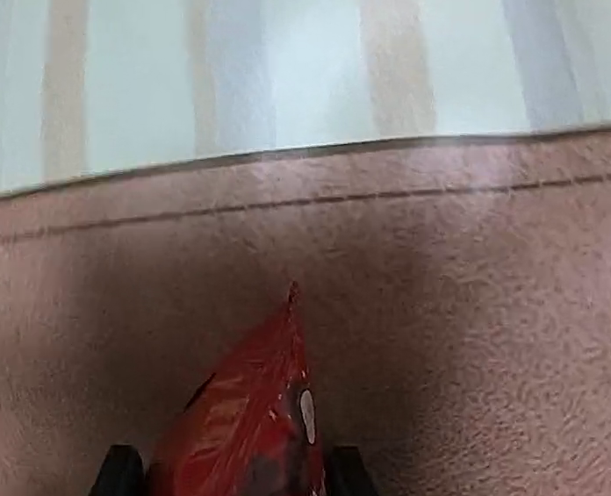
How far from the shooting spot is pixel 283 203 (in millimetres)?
130

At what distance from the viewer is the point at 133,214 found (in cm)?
13.6

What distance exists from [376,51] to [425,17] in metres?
0.015

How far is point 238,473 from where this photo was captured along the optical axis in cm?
8.6

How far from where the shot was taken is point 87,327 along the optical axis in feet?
0.450

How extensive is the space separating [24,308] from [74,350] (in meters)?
0.021

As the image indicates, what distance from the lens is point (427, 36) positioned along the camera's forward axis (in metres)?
0.123

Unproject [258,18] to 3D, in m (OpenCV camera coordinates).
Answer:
(-0.010, -0.059, 0.131)

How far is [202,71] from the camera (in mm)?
133

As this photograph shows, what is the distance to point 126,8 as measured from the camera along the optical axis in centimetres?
13.8

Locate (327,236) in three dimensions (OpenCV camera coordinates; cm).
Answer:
(0.5, -0.3, 12.8)

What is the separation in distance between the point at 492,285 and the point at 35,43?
5.63 inches

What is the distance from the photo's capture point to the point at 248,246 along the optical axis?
0.132m

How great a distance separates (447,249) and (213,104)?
0.217 feet

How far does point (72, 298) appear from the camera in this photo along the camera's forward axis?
0.454ft

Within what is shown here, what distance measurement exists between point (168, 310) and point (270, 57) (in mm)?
69

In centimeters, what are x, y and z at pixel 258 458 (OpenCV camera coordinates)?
(-0.8, 3.6, 8.8)

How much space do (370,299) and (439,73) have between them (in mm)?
56
